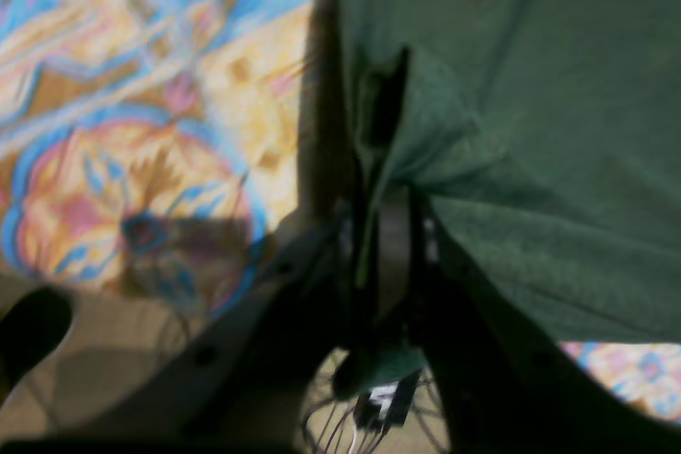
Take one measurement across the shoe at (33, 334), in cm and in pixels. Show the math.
Physical size ≈ 11.7 cm
Edge pixels: (12, 308), (50, 354)
Size in pixels = √((50 - 12)² + (354 - 308)²) = 60 px
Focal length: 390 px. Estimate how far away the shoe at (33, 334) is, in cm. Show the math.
Depth = focal length · physical size / size in pixels = 390 · 11.7 / 60 = 76.0 cm
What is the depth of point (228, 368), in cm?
6.1
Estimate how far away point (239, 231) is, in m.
0.147
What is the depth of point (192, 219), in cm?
14.4
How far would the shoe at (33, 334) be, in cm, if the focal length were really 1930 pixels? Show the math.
Depth = focal length · physical size / size in pixels = 1930 · 11.7 / 60 = 376.4 cm
